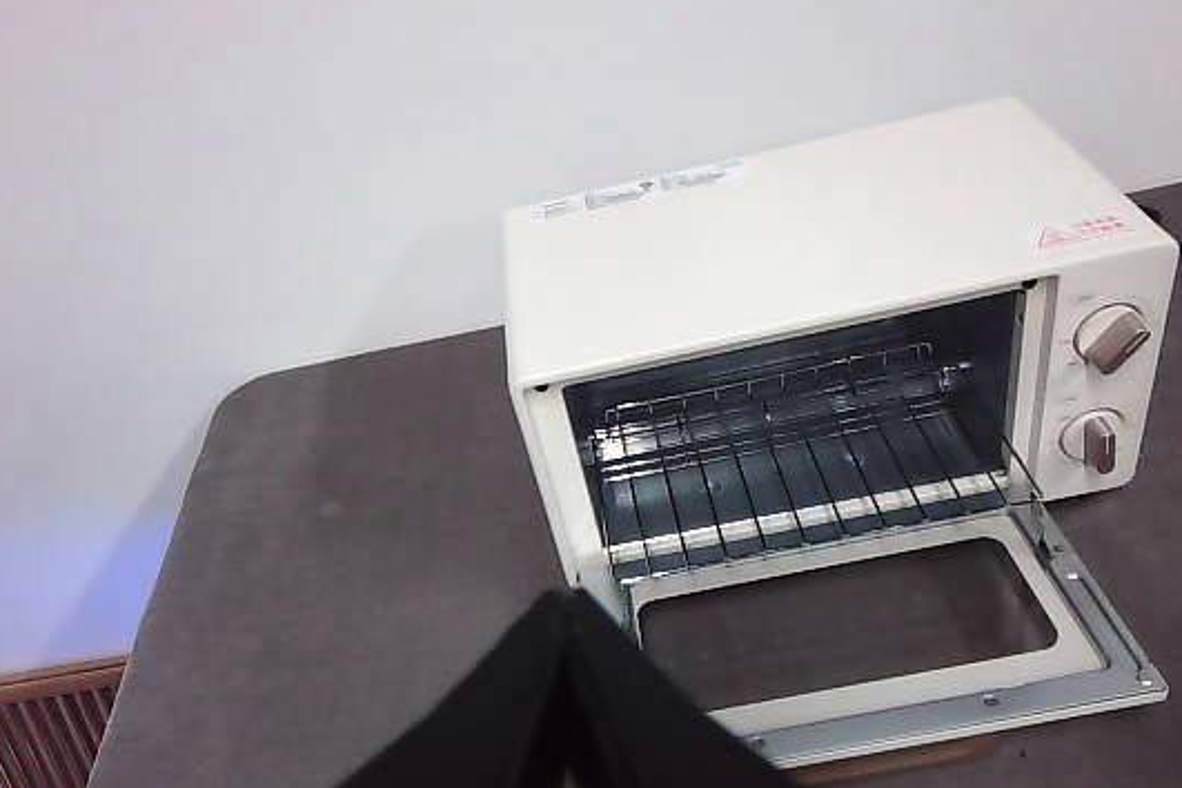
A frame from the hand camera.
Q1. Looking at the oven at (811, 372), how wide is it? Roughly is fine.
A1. 35 cm.

